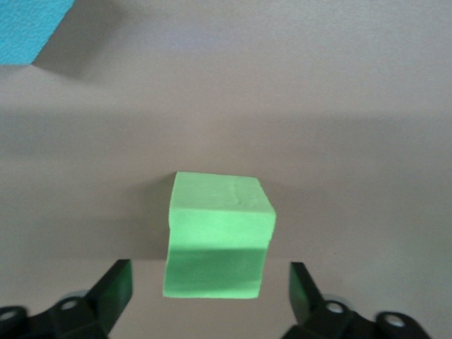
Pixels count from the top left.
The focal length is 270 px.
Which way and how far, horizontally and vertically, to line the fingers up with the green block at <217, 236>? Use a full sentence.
Lining the jaws up with the green block at <217, 236> requires a translation of 0.5 centimeters to the right and 3.4 centimeters up.

